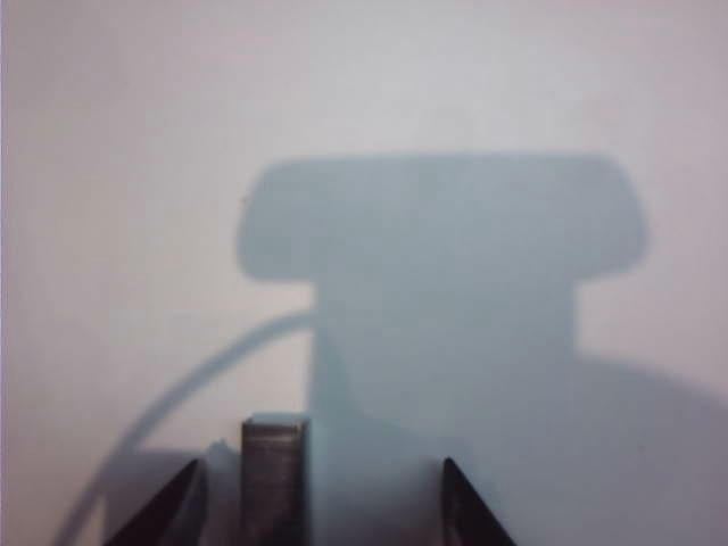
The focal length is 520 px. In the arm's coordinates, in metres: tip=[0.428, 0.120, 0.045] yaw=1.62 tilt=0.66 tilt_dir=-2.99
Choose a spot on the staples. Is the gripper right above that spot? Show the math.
Staples: pixel (273, 485)
Going straight down, the gripper lands at: (327, 464)
Gap right in the image ≈ -0.008 m
Gap up in the image ≈ -0.003 m
Image right, in the arm's axes = (cos(yaw), sin(yaw)) = (cos(1.62), sin(1.62)) = (-0.049, 0.999)
Image up, in the arm's axes = (-sin(yaw), cos(yaw)) = (-0.999, -0.049)
Move = gap right × image right + gap up × image up = -0.008 × (-0.049, 0.999) + (-0.003) × (-0.999, -0.049) = (0.003, -0.008) m
Target = tip + move = (0.428, 0.120) + (0.003, -0.008) = (0.431, 0.112) m
Distance to move = √(0.003² + (-0.008)²) = 0.009 m
Lined up (within 0.02 m)? 0.009 < 0.02, so yes
